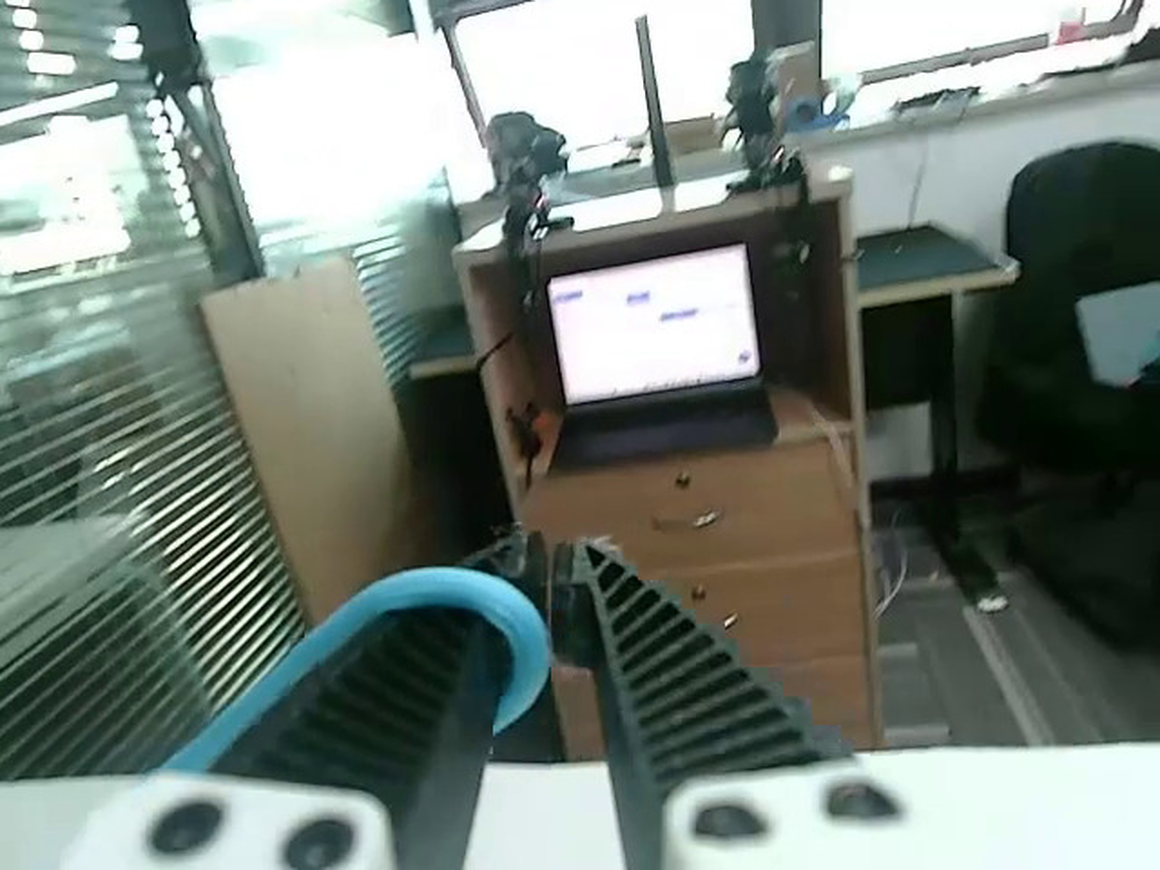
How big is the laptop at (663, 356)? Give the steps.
Actual size ≈ 31.3 cm
Edges: (560, 371), (755, 343)
Size in the image = √((755 - 560)² + (371 - 343)²) = 197 px
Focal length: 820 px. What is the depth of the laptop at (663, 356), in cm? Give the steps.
Distance from the camera = focal length × actual size / size in the image = 820 × 31.3 / 197 = 130.3 cm
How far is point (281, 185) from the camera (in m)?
1.308
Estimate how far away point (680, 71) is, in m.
1.928
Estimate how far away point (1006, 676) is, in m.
1.546
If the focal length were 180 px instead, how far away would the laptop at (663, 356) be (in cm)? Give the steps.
Distance from the camera = focal length × actual size / size in the image = 180 × 31.3 / 197 = 28.6 cm
